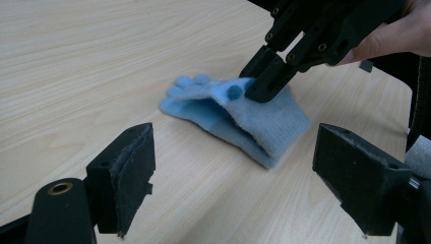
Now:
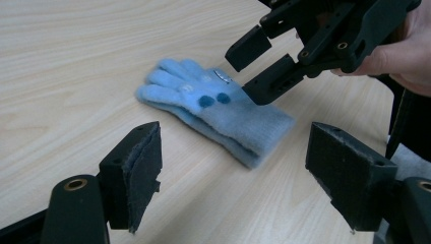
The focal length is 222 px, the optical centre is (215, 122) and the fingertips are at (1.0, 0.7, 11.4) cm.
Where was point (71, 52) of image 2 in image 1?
[98, 75]
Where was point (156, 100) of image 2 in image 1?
[176, 110]
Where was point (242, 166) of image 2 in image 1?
[260, 167]
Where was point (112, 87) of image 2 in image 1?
[135, 104]
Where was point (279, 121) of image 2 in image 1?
[293, 122]
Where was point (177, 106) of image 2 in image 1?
[196, 114]
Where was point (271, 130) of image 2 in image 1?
[288, 131]
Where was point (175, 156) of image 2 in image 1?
[196, 163]
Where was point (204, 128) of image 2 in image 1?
[223, 133]
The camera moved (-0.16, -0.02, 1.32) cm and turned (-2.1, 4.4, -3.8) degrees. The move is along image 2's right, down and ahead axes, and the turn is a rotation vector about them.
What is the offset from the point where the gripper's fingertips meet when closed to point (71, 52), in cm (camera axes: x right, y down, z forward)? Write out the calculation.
In image 1: (98, 75)
Lens distortion: small
Corrected for the turn = (98, 75) rotated by (2.1, -4.4, 3.8) degrees = (78, 55)
Disparity in x = 78 - 71 = 7 px, too small to triangulate
Depth by eye ~ 20.2 cm
Right of the camera ~ -13.3 cm
Down from the camera ~ -6.4 cm
From the fingertips = (right, down, depth) - fingertips = (-13.3, -6.4, 20.2) - (1.0, 0.7, 11.4) = (-14.3, -7.1, 8.8) cm
Between the fingers? no
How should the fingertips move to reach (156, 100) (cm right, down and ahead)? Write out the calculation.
In image 1: (176, 110)
Lens distortion: small
Corrected for the turn = (176, 110) rotated by (2.1, -4.4, 3.8) degrees = (159, 98)
Disparity in x = 159 - 156 = 3 px, too small to triangulate
Depth by eye ~ 18.7 cm
Right of the camera = (x - centre x) * depth / focal length = (156 - 215) * 18.7 / 222 = -5.0 cm
Down from the camera = (y - centre y) * depth / focal length = (100 - 122) * 18.7 / 222 = -1.9 cm
From the fingertips = (right, down, depth) - fingertips = (-5.0, -1.9, 18.7) - (1.0, 0.7, 11.4) = (-6.0, -2.6, 7.3) cm
Between the fingers? no
